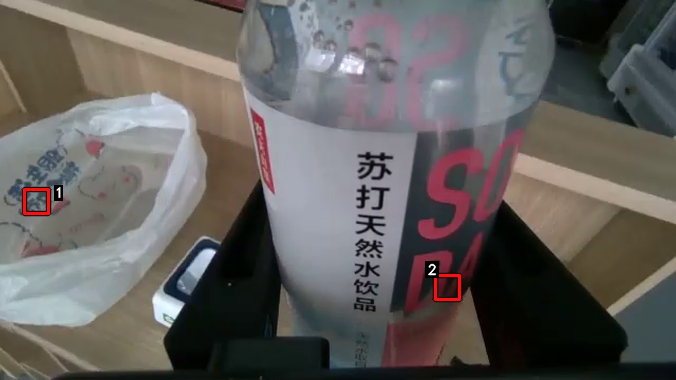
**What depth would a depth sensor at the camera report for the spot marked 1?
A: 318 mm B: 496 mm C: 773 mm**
B

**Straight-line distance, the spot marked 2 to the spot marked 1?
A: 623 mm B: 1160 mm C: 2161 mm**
A

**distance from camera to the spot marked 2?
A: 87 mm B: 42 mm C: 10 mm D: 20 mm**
A

